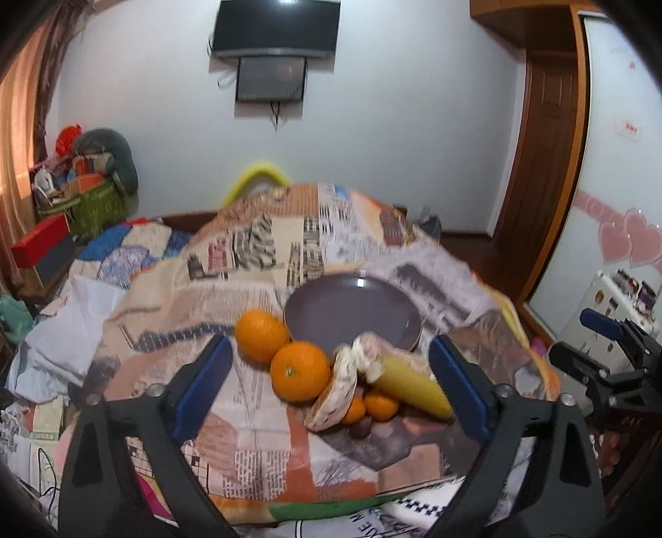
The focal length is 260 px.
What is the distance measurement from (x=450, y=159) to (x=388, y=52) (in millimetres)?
952

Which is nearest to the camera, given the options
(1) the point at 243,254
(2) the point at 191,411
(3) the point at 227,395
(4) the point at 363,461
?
(2) the point at 191,411

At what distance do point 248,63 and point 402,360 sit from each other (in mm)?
1567

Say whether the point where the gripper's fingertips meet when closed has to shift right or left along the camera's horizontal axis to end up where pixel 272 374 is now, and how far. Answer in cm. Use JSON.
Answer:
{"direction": "left", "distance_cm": 6.1}

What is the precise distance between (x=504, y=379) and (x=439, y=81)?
1917mm

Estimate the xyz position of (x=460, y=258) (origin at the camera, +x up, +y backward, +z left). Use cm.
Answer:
(7.1, -188.4, -104.1)

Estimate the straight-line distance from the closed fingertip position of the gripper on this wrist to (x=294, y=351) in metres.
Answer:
0.130

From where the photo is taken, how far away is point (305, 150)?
4.863 feet

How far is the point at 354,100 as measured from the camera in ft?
4.464

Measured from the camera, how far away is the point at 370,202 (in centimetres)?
82.8

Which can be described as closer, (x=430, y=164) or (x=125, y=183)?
(x=125, y=183)

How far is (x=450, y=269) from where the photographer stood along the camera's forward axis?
1.744ft

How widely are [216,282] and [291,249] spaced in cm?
22.3

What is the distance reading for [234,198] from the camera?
58.98 inches

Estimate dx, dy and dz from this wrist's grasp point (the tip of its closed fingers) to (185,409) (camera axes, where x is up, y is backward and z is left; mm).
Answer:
(-12, 67, 48)

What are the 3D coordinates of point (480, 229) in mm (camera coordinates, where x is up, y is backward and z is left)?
(380, -2210, -1479)

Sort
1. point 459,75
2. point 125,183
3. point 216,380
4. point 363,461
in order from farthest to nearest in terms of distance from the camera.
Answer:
1. point 459,75
2. point 125,183
3. point 363,461
4. point 216,380

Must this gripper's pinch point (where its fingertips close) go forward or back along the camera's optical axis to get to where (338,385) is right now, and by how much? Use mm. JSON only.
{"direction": "forward", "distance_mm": 83}

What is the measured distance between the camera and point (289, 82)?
1.156 metres

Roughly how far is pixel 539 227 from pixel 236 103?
7.923 feet

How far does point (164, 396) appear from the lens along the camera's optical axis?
6.2 cm

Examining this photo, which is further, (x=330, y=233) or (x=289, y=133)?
(x=289, y=133)

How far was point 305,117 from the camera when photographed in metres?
1.361

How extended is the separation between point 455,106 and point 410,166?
2.116 feet

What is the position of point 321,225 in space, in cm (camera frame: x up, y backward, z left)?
(11.2, -68.1, 2.9)

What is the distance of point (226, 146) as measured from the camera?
1.338m
